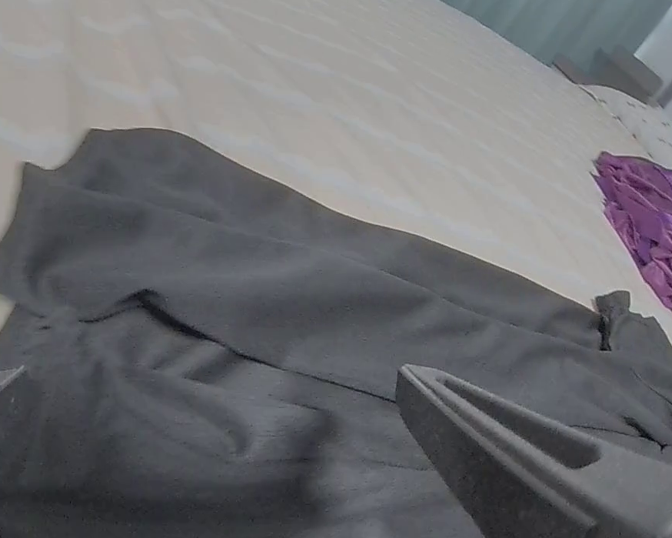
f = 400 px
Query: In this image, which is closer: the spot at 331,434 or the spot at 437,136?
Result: spot at 331,434
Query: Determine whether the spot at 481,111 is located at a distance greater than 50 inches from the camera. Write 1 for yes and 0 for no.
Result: 0
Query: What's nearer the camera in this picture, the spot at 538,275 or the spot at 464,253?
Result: spot at 464,253
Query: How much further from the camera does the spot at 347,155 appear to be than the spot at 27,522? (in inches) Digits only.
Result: 7.9
